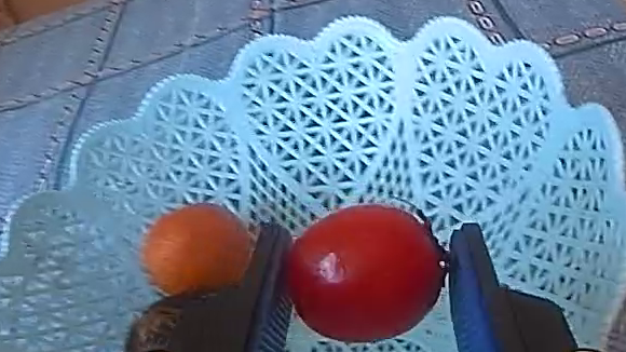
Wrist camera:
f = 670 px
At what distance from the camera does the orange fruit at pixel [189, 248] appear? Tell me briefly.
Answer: It's about 21.8 cm away.
